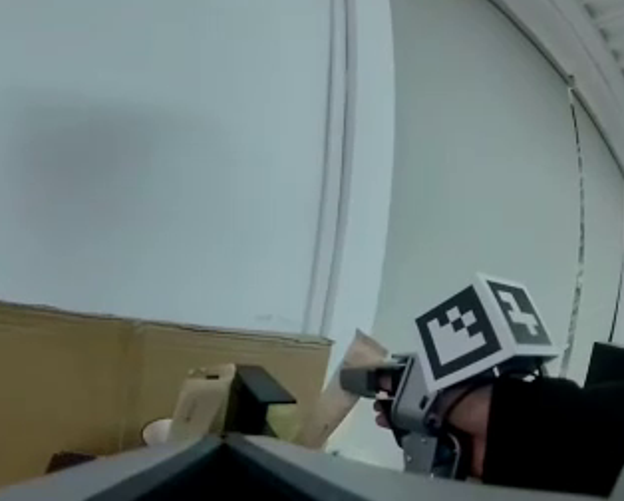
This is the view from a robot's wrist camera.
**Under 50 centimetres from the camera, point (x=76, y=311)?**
yes

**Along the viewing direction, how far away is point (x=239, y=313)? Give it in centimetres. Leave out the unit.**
44.1

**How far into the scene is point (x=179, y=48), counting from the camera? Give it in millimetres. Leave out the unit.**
402

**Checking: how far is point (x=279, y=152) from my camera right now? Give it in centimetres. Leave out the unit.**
47.7

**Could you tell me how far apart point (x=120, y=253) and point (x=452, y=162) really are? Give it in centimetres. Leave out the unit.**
97.6

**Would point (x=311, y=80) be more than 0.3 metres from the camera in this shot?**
yes

